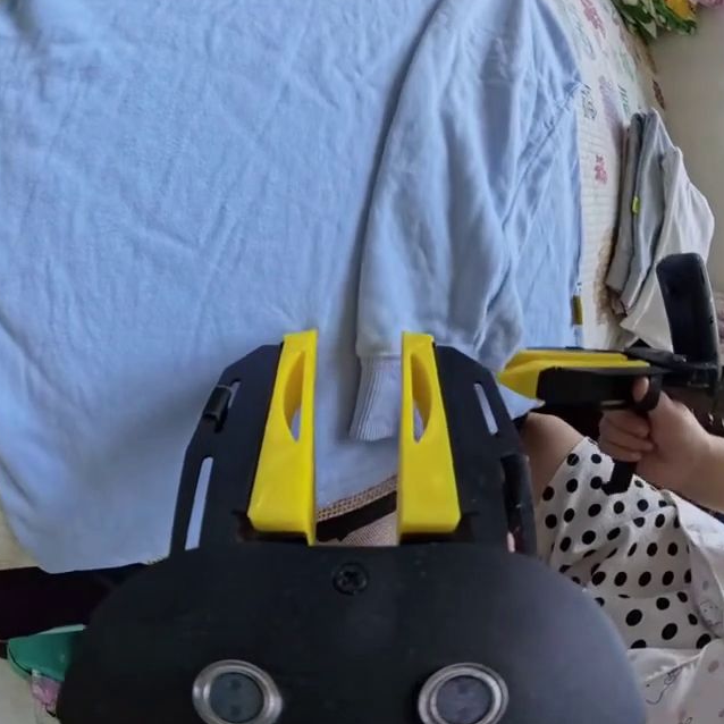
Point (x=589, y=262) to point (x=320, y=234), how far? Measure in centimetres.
The distance is about 51.5 cm.

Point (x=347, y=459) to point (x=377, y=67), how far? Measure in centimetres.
The distance is about 37.8 cm.

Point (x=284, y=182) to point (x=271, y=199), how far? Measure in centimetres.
The distance is about 1.7 cm.

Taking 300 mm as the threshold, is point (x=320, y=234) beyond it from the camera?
no

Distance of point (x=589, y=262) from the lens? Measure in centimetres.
That's 47.1 cm.

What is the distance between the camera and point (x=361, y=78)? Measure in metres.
Approximately 0.203 m.

